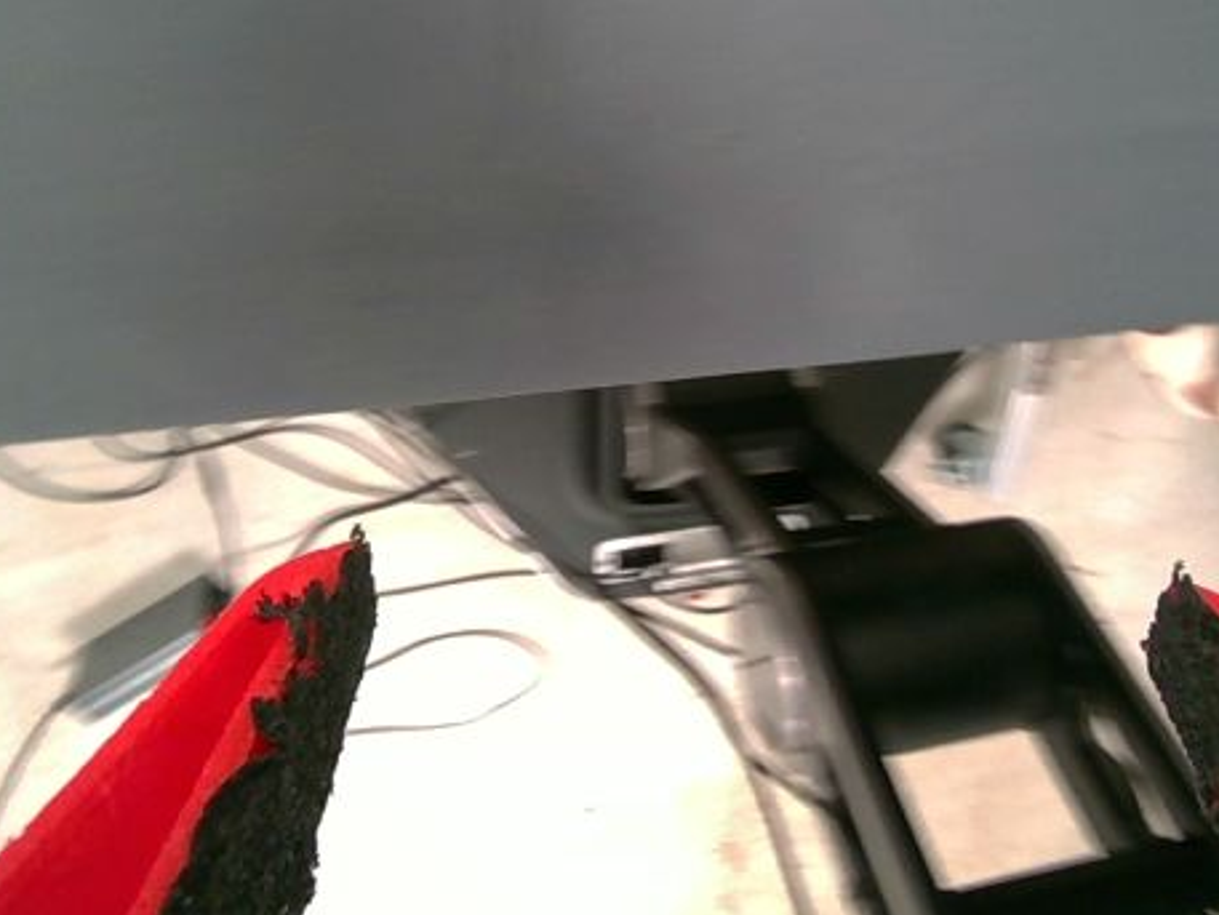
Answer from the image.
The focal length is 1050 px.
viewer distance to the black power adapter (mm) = 1362
